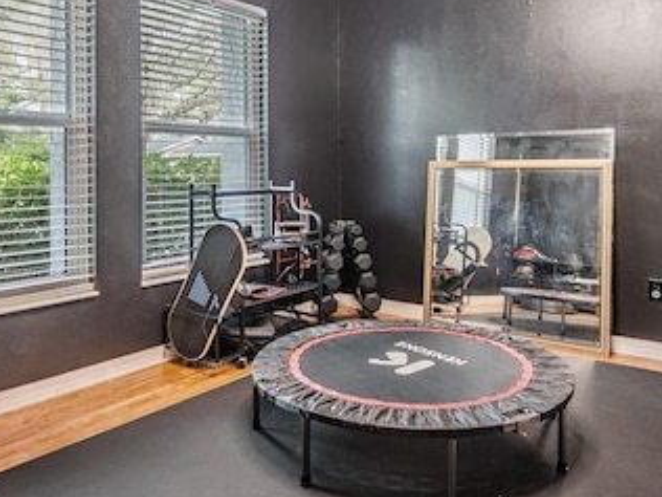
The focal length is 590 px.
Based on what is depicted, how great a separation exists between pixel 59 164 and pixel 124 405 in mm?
1323

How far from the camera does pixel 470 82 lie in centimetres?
434

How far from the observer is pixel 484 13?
4.20 m

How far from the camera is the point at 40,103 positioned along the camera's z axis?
10.2 feet

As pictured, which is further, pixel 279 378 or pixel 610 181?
pixel 610 181

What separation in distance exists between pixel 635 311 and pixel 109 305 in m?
3.23

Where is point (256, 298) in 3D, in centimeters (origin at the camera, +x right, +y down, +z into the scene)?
(-46, 29, 378)

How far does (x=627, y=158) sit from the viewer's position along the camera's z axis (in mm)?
3747

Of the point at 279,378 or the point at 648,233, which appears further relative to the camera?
the point at 648,233

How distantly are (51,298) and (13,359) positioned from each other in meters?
0.33

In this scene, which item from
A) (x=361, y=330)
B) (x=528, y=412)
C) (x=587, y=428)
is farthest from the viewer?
(x=361, y=330)

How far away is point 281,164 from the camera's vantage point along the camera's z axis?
14.9 ft

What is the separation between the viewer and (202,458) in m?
2.55

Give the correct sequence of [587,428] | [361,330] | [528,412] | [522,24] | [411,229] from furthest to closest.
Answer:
[411,229], [522,24], [361,330], [587,428], [528,412]

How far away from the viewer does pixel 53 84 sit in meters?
3.16

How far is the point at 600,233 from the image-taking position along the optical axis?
385 cm

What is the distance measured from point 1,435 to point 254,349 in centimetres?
147

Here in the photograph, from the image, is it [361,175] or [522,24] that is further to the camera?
[361,175]

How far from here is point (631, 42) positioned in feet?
11.9

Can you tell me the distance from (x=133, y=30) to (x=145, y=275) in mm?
1465

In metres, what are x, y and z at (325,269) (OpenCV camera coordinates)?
(-0.04, 0.13, 4.43)

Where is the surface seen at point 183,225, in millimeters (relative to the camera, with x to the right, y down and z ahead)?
(-975, -171, 3957)

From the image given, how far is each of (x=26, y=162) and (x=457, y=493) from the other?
102 inches
